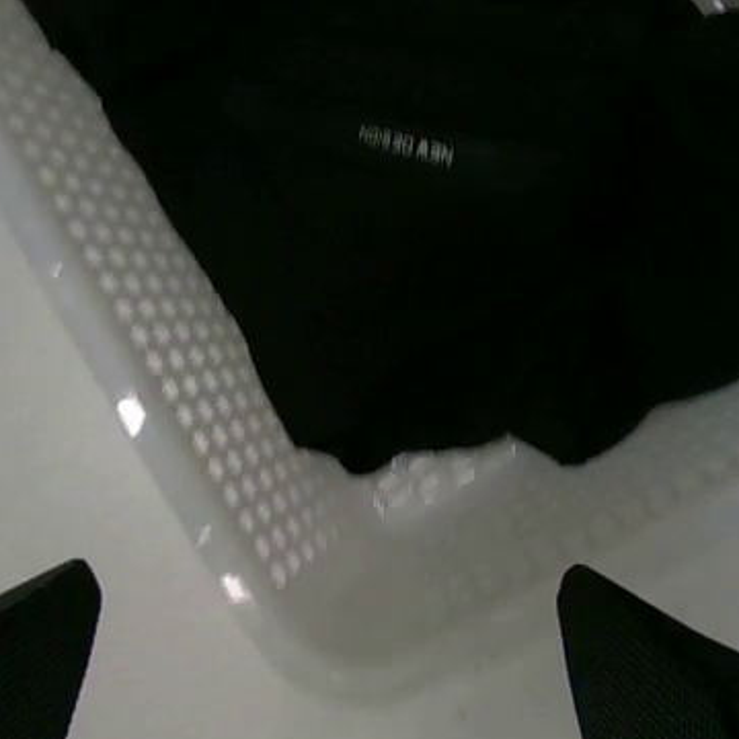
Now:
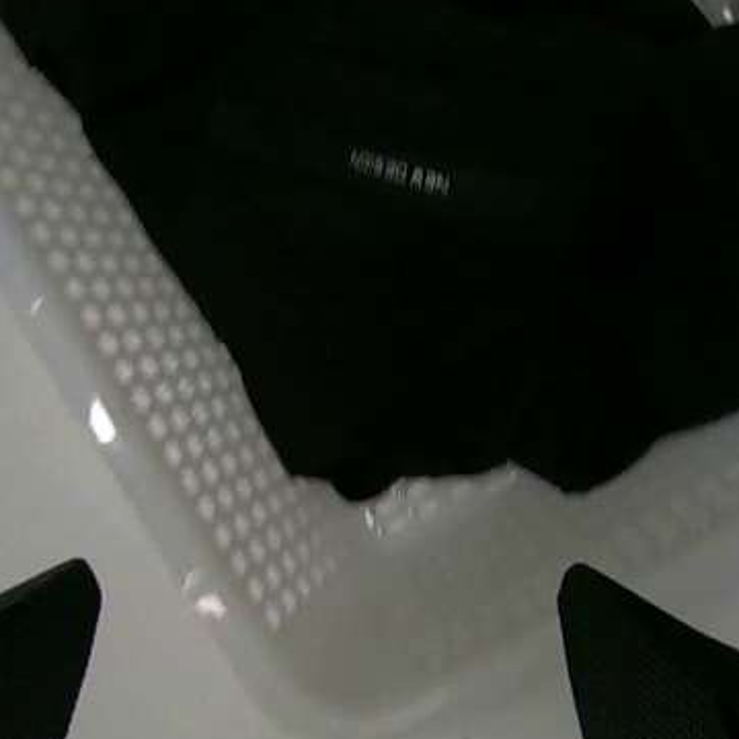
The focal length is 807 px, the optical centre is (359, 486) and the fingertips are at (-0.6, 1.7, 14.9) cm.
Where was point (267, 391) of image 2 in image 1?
[274, 362]
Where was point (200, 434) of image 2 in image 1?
[210, 400]
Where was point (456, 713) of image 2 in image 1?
[457, 667]
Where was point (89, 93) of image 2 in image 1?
[110, 74]
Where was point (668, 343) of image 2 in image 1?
[661, 317]
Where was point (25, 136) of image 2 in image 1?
[48, 113]
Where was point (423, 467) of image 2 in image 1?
[424, 440]
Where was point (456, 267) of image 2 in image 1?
[459, 242]
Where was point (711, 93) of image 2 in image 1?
[702, 77]
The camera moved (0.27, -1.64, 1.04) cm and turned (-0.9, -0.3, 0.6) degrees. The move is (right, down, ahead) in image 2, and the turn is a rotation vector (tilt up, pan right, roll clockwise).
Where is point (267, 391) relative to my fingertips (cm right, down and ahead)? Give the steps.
Same point in image 1: (274, 362)
Lens distortion: small
Without the rotation = (274, 362) rotated by (0.9, 0.3, -0.6) degrees = (277, 350)
Parallax in y = 350 - 391 = -41 px
Pixels from centre = 350 - 486 = -136 px
Depth = (focal length · move down - pixels from centre · move ahead) / parallax = (807 · (-1.64) - (-136) · 1.04) / (-41) = (-1323.48 - (-141.44)) / (-41) = -1182.04 / (-41) = 28.8 cm
Right of the camera = (x - centre x) · depth / focal length = (267 - 359) · 28.8 / 807 = -3.3 cm
Down from the camera = (y - centre y) · depth / focal length = (391 - 486) · 28.8 / 807 = -3.4 cm
From the fingertips = (right, down, depth) - fingertips = (-3.3, -3.4, 28.8) - (-0.6, 1.7, 14.9) = (-2.7, -5.1, 13.9) cm
Would closing now pinch that exact spot? no
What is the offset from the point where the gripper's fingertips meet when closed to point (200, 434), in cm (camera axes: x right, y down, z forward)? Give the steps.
Same point in image 1: (210, 400)
Lens distortion: small
Without the rotation = (210, 400) rotated by (0.9, 0.3, -0.6) degrees = (213, 389)
Parallax in y = 389 - 434 = -45 px
Pixels from centre = 389 - 486 = -97 px
Depth = (focal length · move down - pixels from centre · move ahead) / parallax = (807 · (-1.64) - (-97) · 1.04) / (-45) = (-1323.48 - (-100.88)) / (-45) = -1222.6 / (-45) = 27.2 cm
Right of the camera = (x - centre x) · depth / focal length = (200 - 359) · 27.2 / 807 = -5.4 cm
Down from the camera = (y - centre y) · depth / focal length = (434 - 486) · 27.2 / 807 = -1.8 cm
From the fingertips = (right, down, depth) - fingertips = (-5.4, -1.8, 27.2) - (-0.6, 1.7, 14.9) = (-4.8, -3.5, 12.3) cm
Would closing now pinch that exact spot? no
